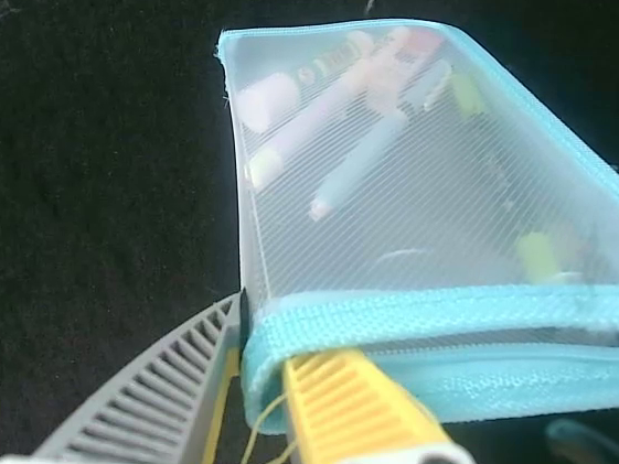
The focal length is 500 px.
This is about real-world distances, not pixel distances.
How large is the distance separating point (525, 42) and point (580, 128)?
65 millimetres

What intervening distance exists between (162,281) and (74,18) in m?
0.20

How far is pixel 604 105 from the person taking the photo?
1.019ft

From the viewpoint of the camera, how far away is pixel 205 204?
33.5cm

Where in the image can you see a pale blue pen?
[364,164]

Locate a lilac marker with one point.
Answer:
(310, 121)

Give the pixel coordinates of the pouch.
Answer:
[430,196]

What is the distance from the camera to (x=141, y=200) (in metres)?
0.34

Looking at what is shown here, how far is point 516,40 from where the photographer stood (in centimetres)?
32.1

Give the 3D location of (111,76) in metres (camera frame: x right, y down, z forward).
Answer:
(-0.138, -0.108, 0.352)

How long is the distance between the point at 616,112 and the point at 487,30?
9.5 cm

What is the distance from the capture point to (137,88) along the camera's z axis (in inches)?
13.72

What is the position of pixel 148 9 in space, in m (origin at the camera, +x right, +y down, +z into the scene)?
(-0.113, -0.156, 0.354)

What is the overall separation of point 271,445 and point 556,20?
0.32 meters

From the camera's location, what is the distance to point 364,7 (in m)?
0.34

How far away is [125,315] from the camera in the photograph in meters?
0.33

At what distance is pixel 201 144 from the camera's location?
0.34 meters
